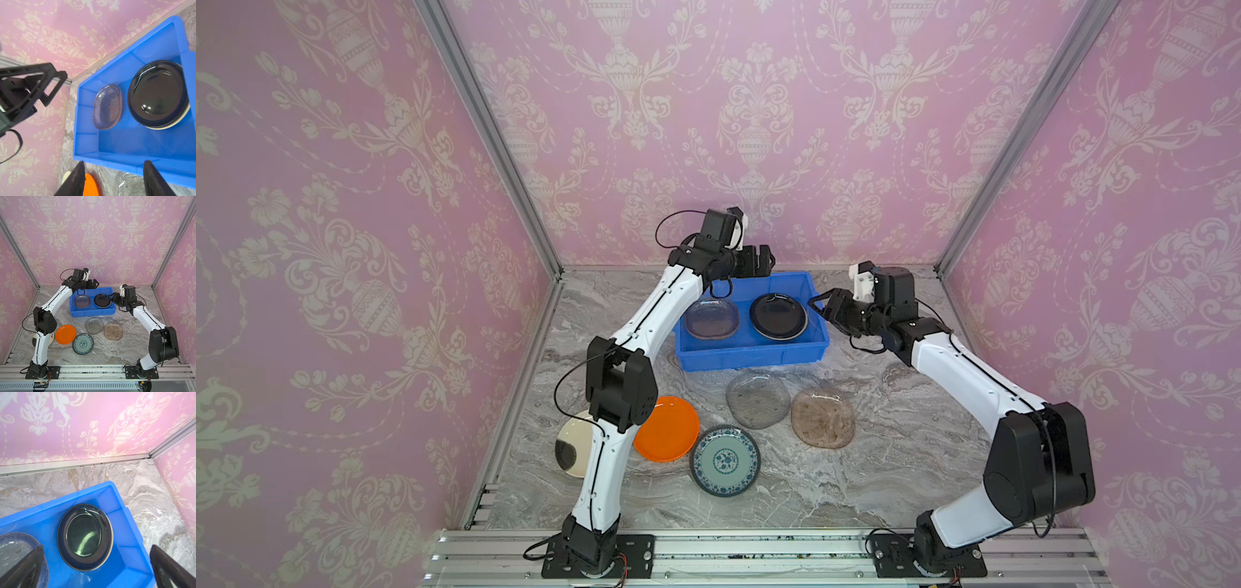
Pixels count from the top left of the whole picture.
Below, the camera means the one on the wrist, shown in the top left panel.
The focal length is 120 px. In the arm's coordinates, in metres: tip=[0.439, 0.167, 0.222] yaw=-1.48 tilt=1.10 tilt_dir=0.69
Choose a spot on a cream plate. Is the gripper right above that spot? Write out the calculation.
Cream plate: pixel (182, 115)
Going straight down, the gripper lands at: (190, 155)
Error right in the image ~ 0.007 m (as if seen from straight overhead; perspective puts the point's pixel left of the landing spot)
Error up in the image ~ 0.069 m
Image right, in the arm's axes = (cos(yaw), sin(yaw)) = (cos(-1.48), sin(-1.48)) = (0.091, -0.996)
Image up, in the arm's axes = (-sin(yaw), cos(yaw)) = (0.996, 0.091)
Move = error right * image right + error up * image up = 0.007 * (0.091, -0.996) + 0.069 * (0.996, 0.091) = (0.069, -0.001) m
Target = tip + move = (0.439, 0.167) + (0.069, -0.001) = (0.508, 0.166) m
Length of the move = sqrt(0.069**2 + (-0.001)**2) = 0.069 m
Lined up (within 0.02 m)? 0.069 >= 0.02, so no
